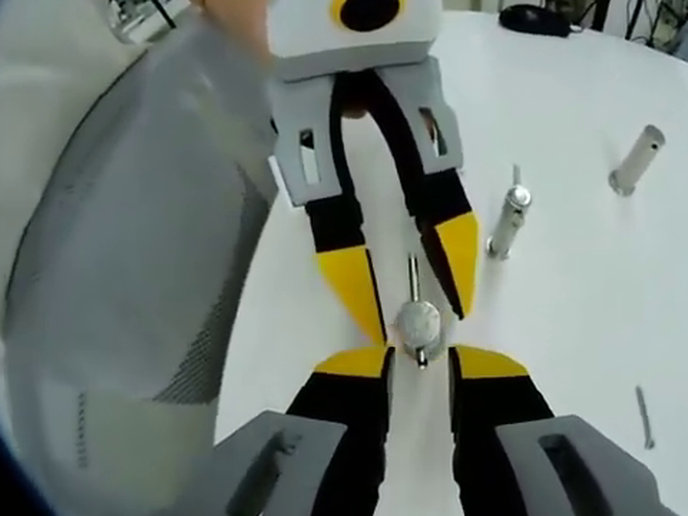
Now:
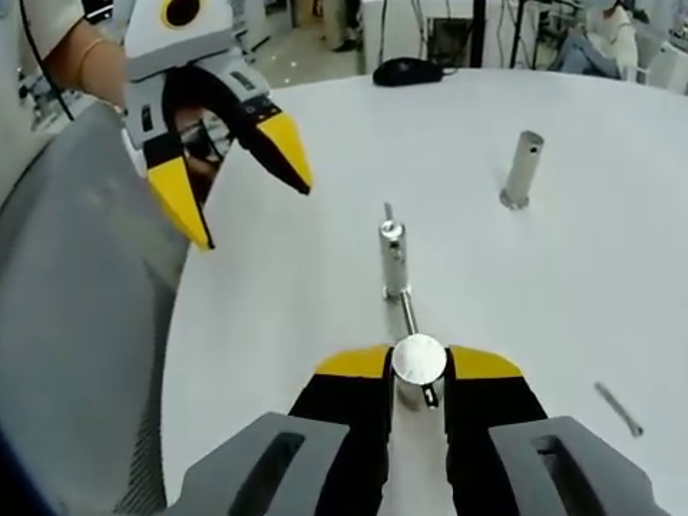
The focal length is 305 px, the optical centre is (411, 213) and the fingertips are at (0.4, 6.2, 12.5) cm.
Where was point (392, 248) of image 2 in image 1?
[514, 214]
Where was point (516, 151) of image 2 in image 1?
[637, 141]
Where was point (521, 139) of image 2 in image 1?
[644, 132]
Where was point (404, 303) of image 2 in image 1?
[504, 260]
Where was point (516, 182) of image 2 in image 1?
[628, 170]
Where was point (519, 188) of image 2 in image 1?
[629, 176]
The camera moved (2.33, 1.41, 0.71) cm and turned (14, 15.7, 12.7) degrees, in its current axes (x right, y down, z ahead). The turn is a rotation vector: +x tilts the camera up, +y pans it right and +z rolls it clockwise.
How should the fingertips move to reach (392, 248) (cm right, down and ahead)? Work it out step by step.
Match in image 1: (514, 214)
Lens distortion: too large to triangulate
Depth by eye ≈ 14.7 cm
Right of the camera = (x - centre x) × depth / focal length = (392 - 411) × 14.7 / 305 = -0.9 cm
Down from the camera = (y - centre y) × depth / focal length = (248 - 213) × 14.7 / 305 = 1.7 cm
Offset = (right, down, depth) - fingertips = (-0.9, 1.7, 14.7) - (0.4, 6.2, 12.5) = (-1.3, -4.5, 2.2) cm
Between the fingers? no
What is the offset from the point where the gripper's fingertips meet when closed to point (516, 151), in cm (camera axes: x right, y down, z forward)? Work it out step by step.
Match in image 1: (637, 141)
Lens distortion: too large to triangulate
Depth by eye ≈ 22.1 cm
Right of the camera ≈ 8.1 cm
Down from the camera ≈ -4.8 cm
Offset = (right, down, depth) - fingertips = (8.1, -4.8, 22.1) - (0.4, 6.2, 12.5) = (7.7, -11.0, 9.6) cm
Between the fingers? no
